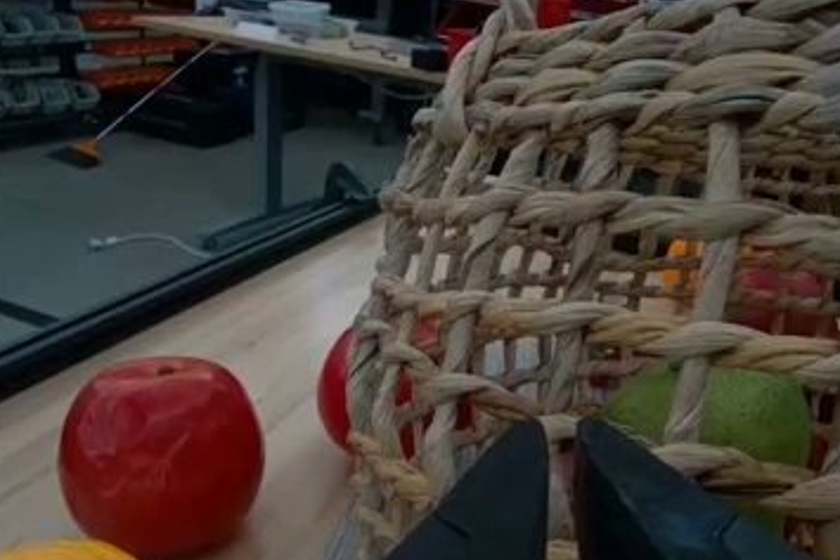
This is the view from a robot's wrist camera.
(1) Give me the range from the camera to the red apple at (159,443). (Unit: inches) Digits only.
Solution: 11.5
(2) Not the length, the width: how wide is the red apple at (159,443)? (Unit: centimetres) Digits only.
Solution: 7.6
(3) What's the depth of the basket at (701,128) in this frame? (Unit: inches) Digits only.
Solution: 5.7
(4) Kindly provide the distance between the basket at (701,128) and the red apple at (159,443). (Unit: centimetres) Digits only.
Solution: 23.9
